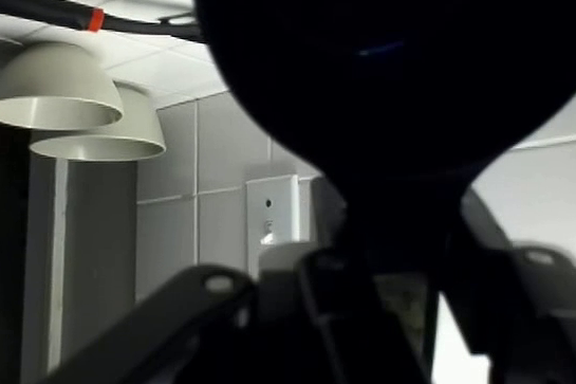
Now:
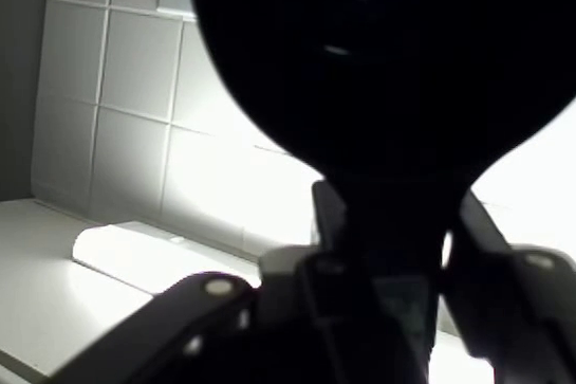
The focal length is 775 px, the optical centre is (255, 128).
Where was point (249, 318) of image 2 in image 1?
on the gripper
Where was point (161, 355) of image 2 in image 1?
on the gripper
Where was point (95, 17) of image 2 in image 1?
hidden
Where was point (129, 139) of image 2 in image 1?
out of view
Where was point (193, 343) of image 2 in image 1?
on the gripper
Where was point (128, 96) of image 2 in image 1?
out of view
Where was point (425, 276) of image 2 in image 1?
on the gripper
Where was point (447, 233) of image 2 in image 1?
on the gripper
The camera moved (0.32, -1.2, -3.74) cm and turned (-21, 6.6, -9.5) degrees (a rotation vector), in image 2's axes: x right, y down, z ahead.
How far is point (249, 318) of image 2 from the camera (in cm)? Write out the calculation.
Same point in image 1: it moves with the camera, so can't triangulate
Depth by eye ≈ 11.8 cm
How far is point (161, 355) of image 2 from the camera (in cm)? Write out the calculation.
Same point in image 1: it moves with the camera, so can't triangulate
Depth by eye ≈ 10.2 cm
